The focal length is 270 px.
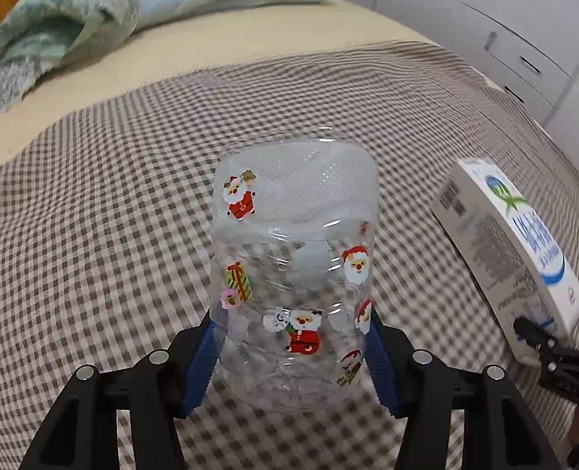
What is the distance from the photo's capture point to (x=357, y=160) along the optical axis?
0.094 meters

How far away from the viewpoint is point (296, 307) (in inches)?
3.39

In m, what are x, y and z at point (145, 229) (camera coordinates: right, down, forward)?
(-0.127, -0.006, 0.213)

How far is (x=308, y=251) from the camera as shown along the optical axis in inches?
3.35

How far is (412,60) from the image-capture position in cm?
53.6

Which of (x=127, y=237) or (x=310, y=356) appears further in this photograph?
(x=127, y=237)

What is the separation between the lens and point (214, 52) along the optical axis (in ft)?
1.459

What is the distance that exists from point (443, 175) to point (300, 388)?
0.328m

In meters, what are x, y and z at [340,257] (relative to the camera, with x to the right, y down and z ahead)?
(0.016, 0.007, 0.086)

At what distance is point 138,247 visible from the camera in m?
0.202

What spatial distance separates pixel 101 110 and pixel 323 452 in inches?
19.70

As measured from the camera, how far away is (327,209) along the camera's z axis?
87mm

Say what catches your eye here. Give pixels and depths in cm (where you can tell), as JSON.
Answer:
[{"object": "clear plastic jar", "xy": [292, 259]}, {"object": "carton", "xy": [511, 242], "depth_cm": 18.1}, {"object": "checked blanket", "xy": [96, 206], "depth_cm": 21.8}, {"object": "crumpled green quilt", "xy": [53, 32]}]

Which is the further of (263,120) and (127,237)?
(263,120)

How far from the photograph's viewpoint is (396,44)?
1.782 ft

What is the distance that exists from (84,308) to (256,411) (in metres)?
0.156

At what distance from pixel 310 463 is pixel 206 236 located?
0.193 meters
